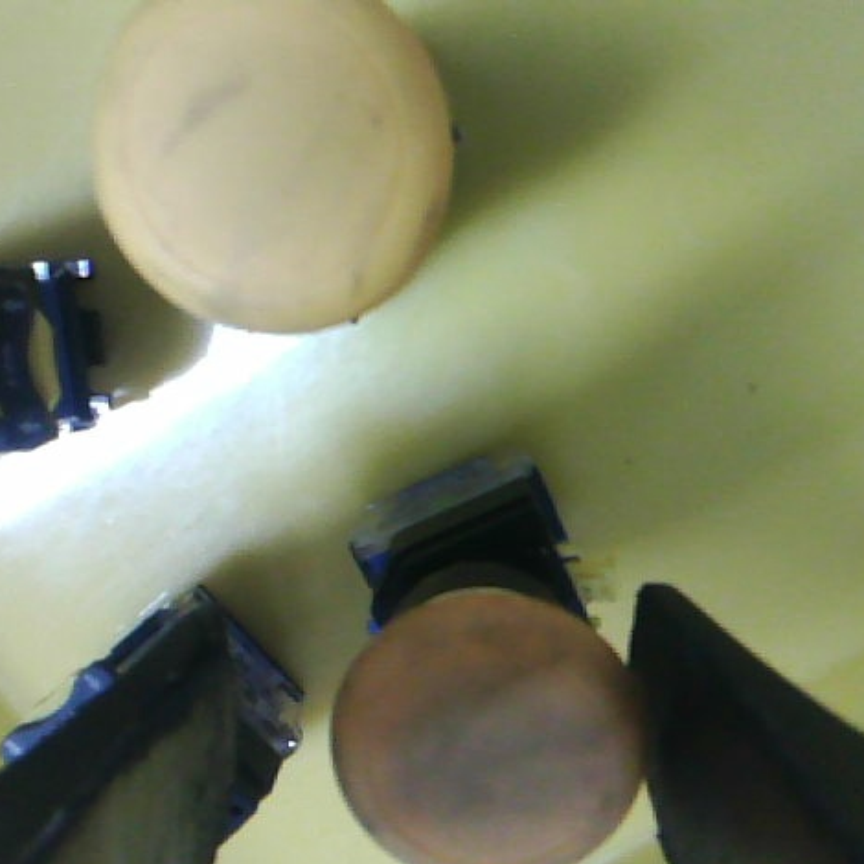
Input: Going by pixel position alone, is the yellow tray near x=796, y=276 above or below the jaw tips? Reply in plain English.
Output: The yellow tray near x=796, y=276 appears above the jaw tips in the camera image.
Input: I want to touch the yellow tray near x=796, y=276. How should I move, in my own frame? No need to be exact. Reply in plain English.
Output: 3 inches right, 1 inch up and 3 inches forward to get there.
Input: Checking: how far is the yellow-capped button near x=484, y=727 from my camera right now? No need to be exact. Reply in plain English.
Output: 4 inches from the camera.
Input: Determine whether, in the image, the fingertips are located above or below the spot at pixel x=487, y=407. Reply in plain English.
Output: The fingertips appear below the spot at pixel x=487, y=407 in the image.
